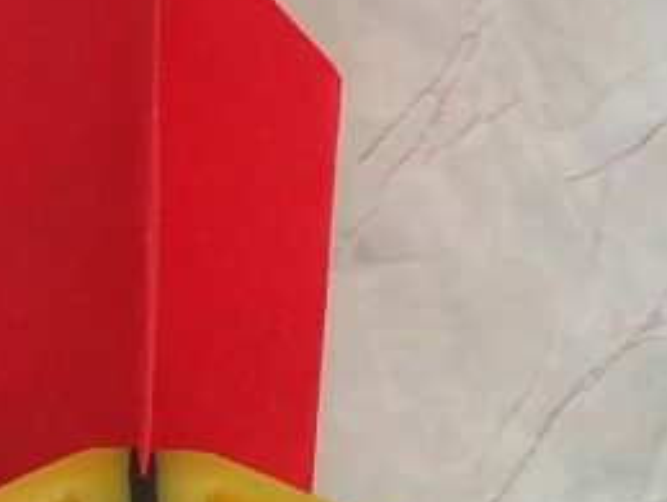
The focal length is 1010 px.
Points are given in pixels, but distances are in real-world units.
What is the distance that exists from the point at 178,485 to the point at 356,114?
8.0 centimetres

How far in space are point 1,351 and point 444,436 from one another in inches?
2.25

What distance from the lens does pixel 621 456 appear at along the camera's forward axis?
14.4 cm

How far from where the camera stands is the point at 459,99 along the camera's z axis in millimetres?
158

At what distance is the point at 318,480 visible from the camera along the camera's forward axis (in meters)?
0.130

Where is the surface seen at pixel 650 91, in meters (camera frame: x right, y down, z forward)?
(0.049, -0.025, 0.168)

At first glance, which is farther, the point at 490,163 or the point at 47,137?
the point at 490,163

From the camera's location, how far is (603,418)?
0.476 feet

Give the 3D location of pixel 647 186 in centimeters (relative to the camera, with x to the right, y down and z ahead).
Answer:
(4.6, -1.0, 16.1)

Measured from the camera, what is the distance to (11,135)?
13.2 centimetres

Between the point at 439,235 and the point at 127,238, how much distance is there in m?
0.044

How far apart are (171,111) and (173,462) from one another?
6.6cm

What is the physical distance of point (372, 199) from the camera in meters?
0.147

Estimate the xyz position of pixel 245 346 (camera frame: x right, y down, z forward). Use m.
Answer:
(-0.012, 0.012, 0.133)

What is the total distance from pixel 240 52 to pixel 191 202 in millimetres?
26

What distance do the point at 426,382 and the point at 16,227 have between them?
2.25 inches

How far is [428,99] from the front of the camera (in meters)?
0.156

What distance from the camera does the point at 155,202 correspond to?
0.446 feet

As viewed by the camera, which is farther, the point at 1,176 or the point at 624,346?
the point at 624,346

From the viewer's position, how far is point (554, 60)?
0.165 metres
